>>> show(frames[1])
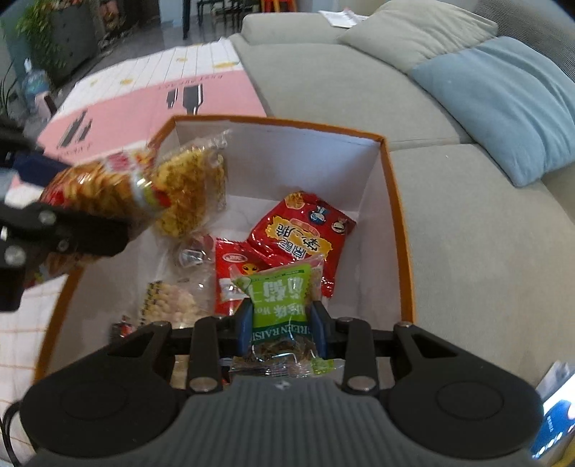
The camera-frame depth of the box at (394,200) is 0.19 metres.
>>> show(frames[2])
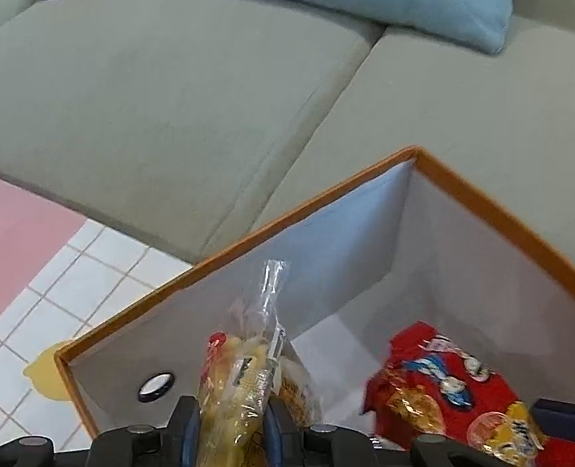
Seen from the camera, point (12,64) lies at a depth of 0.61 metres.
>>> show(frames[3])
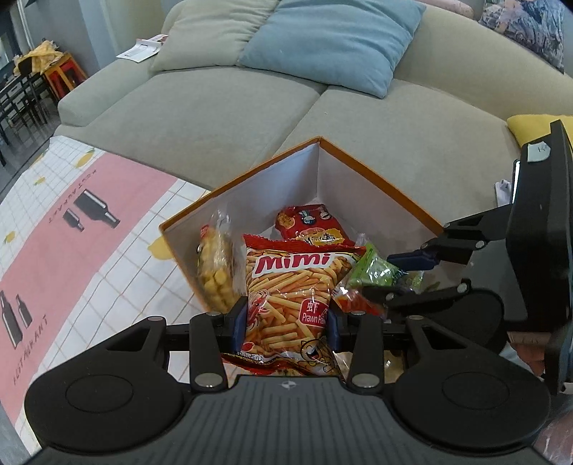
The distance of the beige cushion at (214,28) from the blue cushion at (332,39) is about 0.42 metres.
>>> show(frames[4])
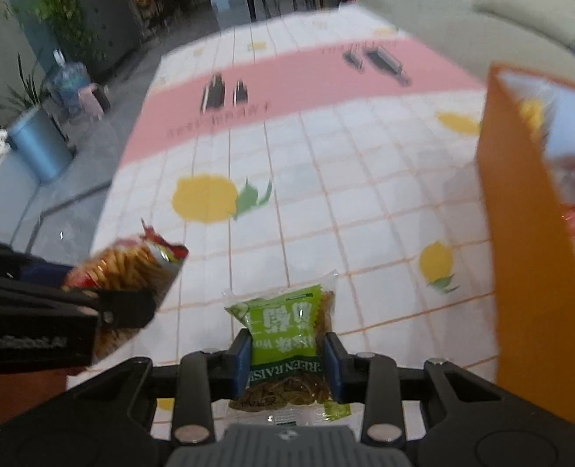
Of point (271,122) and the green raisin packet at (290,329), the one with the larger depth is point (271,122).
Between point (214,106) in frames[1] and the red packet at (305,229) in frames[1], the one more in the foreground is the red packet at (305,229) in frames[1].
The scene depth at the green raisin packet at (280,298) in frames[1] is 0.14 metres.
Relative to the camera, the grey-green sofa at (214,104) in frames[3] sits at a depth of 0.56 metres.
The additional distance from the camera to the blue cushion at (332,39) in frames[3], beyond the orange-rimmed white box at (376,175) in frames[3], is 0.25 metres.
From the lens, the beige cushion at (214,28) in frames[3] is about 0.64 metres away.
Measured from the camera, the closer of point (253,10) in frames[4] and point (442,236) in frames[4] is point (442,236) in frames[4].
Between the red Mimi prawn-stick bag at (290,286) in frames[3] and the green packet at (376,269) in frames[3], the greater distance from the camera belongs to the green packet.
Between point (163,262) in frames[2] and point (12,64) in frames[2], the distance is 0.48 metres.
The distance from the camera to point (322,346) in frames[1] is 0.10 metres.
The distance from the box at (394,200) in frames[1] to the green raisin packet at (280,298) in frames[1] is 0.11 metres.
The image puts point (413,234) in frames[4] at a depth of 0.27 metres.
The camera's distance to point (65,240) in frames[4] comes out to 1.05 metres.
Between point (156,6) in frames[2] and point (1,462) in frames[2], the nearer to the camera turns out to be point (1,462) in frames[2].
